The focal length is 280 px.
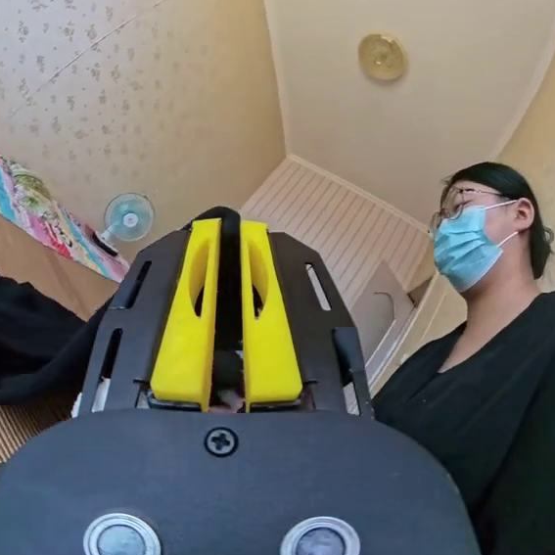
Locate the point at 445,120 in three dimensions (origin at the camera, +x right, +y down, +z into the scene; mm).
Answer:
(1520, -1255, 1923)

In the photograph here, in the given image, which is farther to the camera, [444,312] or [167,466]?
[444,312]

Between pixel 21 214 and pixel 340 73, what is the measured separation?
274.3 cm

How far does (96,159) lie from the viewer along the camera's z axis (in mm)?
1730

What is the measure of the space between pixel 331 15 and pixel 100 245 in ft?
8.85

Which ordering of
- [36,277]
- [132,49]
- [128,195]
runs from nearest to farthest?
[36,277]
[132,49]
[128,195]

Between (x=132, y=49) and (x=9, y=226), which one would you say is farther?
(x=132, y=49)

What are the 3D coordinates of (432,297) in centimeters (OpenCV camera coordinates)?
(110.6, 17.2, 185.2)

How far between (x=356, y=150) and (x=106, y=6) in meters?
2.77

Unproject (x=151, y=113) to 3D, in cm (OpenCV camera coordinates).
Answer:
(-102.0, -133.1, 183.8)

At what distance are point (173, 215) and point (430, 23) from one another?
303.3cm

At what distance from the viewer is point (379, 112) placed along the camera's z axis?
2.26 m

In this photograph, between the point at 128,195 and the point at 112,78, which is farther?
the point at 128,195

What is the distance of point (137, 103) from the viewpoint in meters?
1.68

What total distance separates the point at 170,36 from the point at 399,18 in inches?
69.68

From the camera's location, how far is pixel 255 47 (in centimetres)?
209.3

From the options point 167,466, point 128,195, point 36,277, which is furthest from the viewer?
point 128,195

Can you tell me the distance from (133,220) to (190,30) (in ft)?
5.44

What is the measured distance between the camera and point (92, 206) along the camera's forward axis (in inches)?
77.74

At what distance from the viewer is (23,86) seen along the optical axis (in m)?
0.93

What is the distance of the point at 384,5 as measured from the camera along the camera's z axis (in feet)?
4.29

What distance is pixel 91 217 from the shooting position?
2037 mm

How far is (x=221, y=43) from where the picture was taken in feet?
5.96
